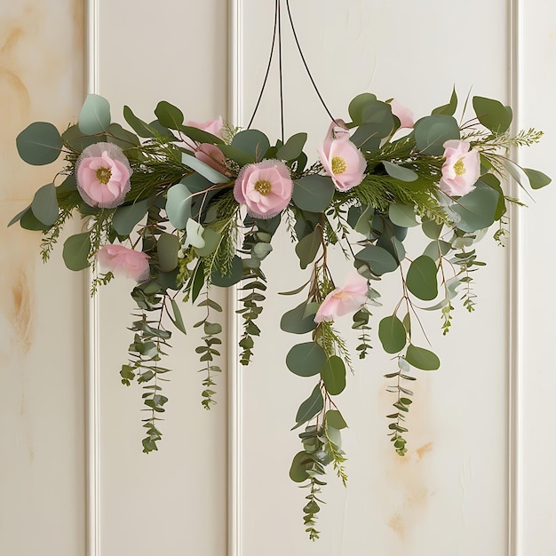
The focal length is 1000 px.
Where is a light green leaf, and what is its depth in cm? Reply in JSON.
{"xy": [178, 206], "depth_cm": 134.9}
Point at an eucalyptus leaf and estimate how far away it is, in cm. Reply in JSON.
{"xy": [310, 407], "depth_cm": 139.1}
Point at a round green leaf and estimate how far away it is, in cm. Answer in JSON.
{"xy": [39, 144], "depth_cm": 144.2}
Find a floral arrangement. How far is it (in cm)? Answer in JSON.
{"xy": [236, 216], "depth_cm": 145.6}
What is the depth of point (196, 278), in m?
1.415
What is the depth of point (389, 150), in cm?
141.9
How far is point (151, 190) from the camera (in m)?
1.448
